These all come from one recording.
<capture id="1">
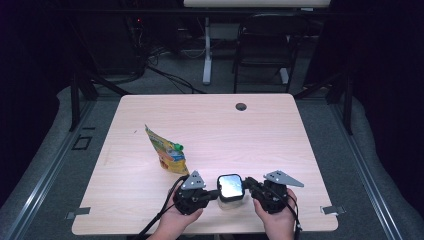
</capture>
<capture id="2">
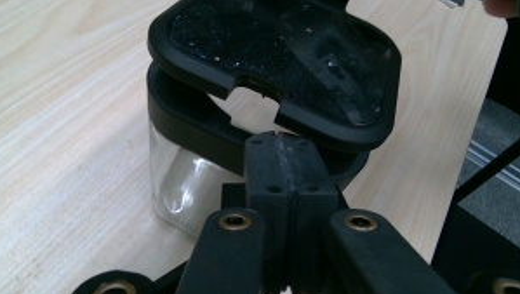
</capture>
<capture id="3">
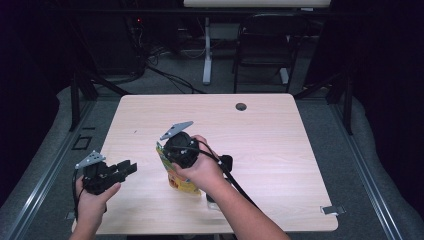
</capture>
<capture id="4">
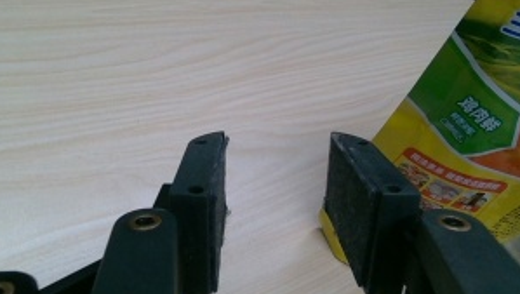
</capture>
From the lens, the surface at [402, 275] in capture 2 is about six centimetres away.
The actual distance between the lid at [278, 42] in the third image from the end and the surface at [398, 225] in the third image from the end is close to thirteen centimetres.
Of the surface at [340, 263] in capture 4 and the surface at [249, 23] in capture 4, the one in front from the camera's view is the surface at [340, 263] in capture 4.
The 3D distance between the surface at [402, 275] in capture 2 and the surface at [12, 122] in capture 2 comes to twenty centimetres.
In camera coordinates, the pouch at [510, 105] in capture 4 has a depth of sixteen centimetres.
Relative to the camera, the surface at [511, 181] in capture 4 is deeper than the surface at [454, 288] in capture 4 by twelve centimetres.
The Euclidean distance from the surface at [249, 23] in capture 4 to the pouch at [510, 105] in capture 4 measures twenty-seven centimetres.
